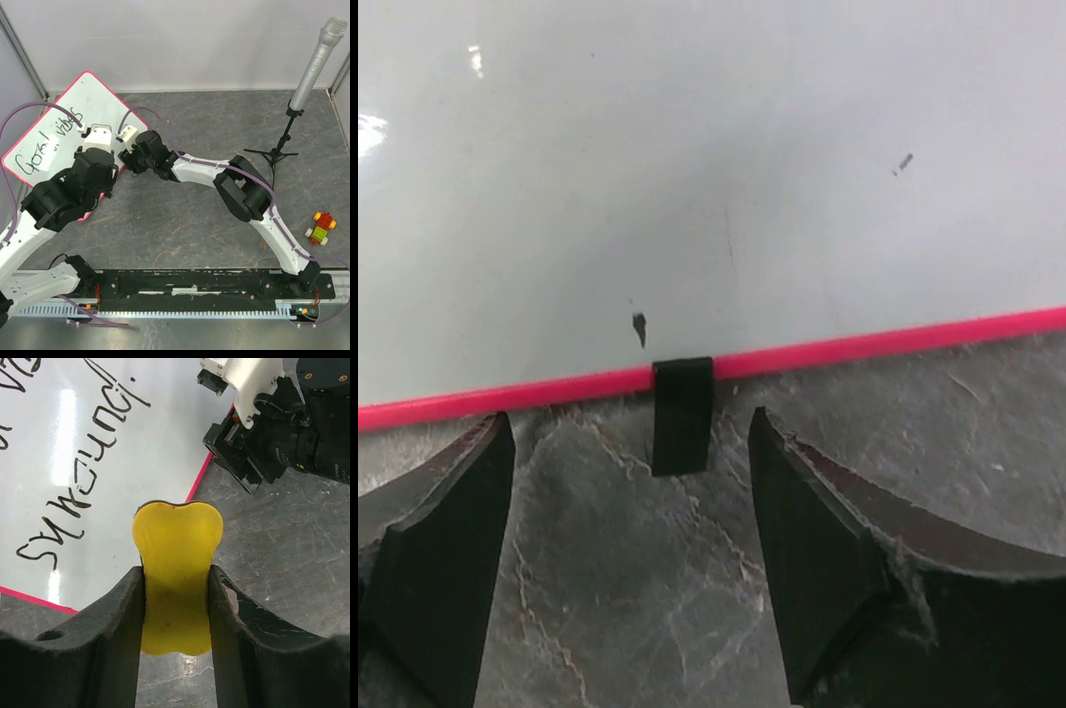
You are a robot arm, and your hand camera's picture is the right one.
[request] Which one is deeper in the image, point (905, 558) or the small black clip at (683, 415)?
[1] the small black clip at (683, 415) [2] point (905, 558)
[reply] 1
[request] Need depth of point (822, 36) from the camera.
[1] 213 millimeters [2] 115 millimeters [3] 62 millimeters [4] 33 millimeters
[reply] 2
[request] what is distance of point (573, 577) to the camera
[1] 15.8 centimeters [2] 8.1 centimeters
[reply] 1
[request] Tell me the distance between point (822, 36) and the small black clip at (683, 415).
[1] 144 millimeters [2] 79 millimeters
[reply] 2
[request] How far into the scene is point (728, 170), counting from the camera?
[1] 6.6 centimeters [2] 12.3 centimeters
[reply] 2
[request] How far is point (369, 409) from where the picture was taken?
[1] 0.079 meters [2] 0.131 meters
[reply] 2
